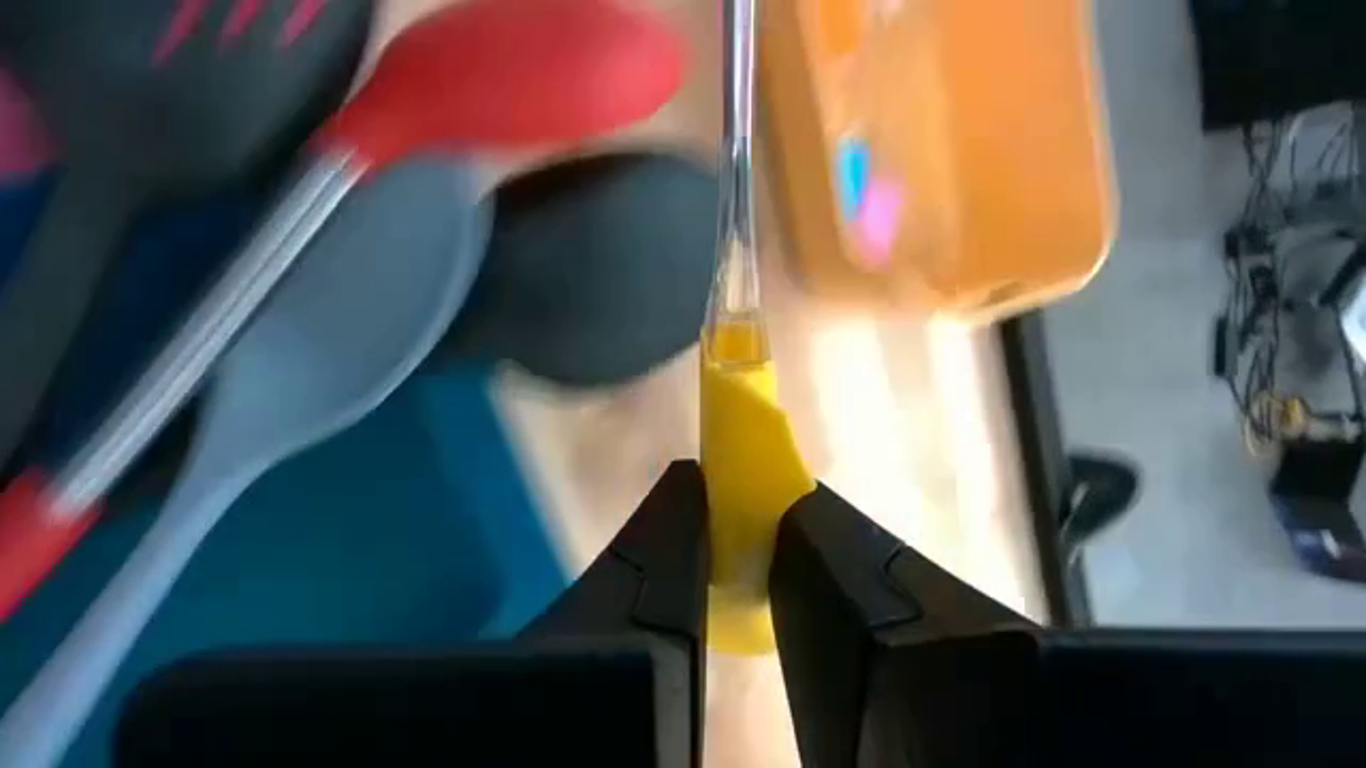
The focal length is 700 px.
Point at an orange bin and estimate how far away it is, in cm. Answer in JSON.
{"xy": [946, 84], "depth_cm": 36.6}
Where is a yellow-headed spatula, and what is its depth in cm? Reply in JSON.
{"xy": [756, 472], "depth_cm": 9.2}
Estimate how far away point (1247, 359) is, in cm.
235.3
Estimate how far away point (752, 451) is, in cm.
9.1
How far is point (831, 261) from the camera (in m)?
0.301
